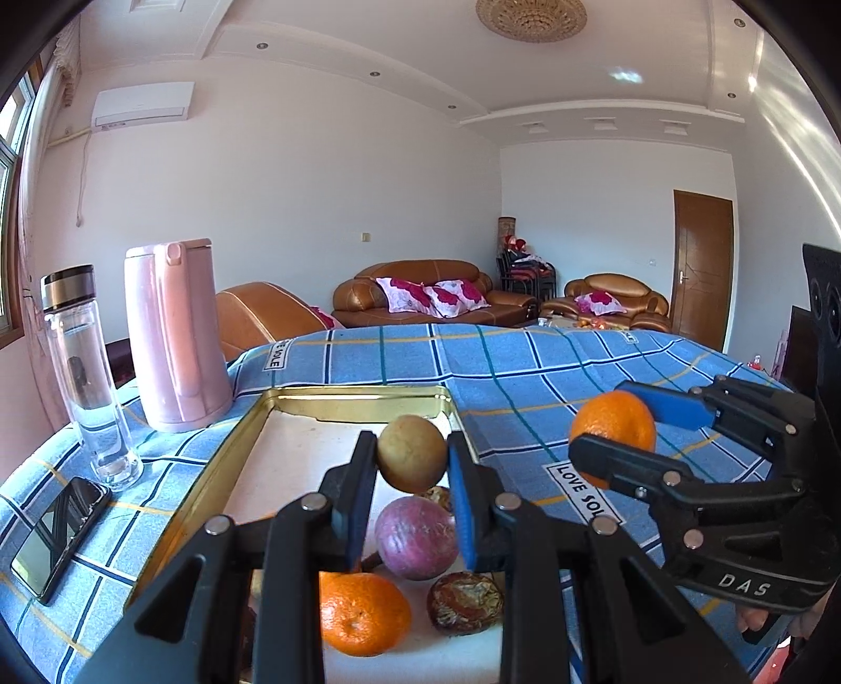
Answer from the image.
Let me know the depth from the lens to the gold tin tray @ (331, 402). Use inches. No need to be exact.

13

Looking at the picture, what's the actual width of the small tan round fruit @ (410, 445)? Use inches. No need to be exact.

1

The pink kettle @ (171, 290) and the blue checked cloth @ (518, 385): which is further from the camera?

blue checked cloth

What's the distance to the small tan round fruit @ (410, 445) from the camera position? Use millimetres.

106

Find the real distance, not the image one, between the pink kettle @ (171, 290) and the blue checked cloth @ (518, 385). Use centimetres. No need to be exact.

43

